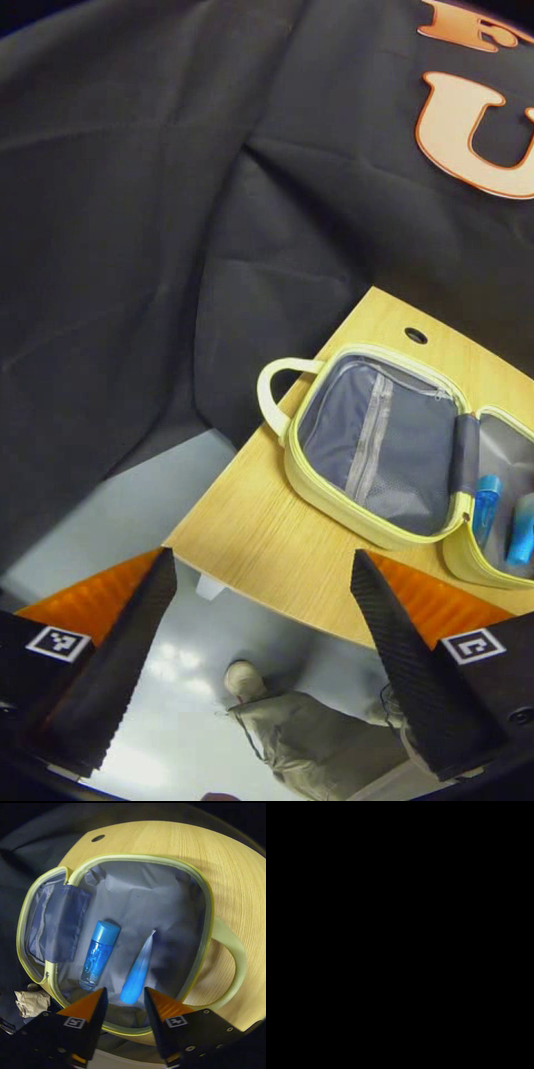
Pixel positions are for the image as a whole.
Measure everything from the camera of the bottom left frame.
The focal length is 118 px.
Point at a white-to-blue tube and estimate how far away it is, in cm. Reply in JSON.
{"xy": [139, 969], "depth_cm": 15.4}
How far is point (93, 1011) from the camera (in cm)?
8.3
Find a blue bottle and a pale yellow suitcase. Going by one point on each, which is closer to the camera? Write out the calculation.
Blue bottle: pixel (99, 954), depth ≈ 18.0 cm
Pale yellow suitcase: pixel (207, 914), depth ≈ 9.5 cm
Comparison: 9.5 < 18.0
Closer to the camera: pale yellow suitcase
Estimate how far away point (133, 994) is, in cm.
15.6
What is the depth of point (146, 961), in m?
0.153
